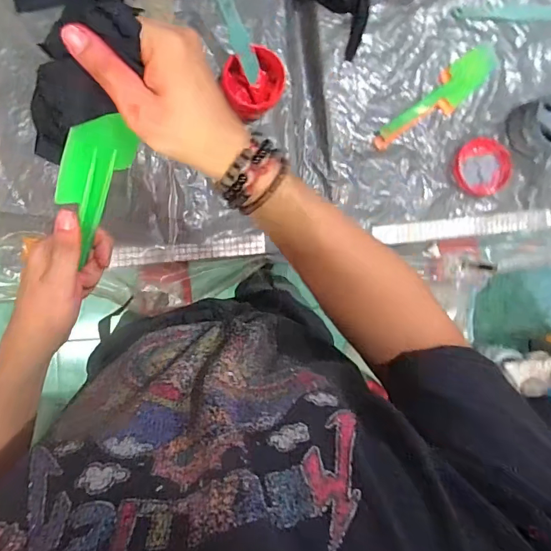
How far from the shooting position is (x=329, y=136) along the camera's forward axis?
681 millimetres

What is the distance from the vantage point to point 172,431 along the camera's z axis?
284mm

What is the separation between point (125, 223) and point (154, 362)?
0.312m

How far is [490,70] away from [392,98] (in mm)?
186

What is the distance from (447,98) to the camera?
722 mm

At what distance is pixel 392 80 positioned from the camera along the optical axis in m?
0.697

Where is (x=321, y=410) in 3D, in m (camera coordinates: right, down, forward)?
(0.027, 0.084, 0.281)

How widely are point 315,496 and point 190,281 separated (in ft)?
1.566

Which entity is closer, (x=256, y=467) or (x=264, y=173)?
(x=256, y=467)

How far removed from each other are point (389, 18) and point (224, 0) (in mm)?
303

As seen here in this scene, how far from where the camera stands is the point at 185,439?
0.280 metres

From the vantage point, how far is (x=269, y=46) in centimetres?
64.2

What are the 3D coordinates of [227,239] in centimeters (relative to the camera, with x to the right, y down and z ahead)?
(-7.6, -5.7, 64.4)

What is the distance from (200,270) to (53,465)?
0.427 m

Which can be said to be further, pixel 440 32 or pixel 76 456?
pixel 440 32

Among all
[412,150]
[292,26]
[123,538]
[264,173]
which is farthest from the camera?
[412,150]

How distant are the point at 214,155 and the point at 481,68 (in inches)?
25.48

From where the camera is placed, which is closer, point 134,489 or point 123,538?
point 123,538

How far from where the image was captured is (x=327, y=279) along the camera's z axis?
0.364m

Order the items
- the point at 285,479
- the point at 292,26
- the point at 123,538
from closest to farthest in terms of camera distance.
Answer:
the point at 123,538, the point at 285,479, the point at 292,26

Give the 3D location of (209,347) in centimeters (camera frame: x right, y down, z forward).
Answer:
(-6.0, 6.1, 37.3)

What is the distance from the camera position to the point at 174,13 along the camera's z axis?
0.595 m

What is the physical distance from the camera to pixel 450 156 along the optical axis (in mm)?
735
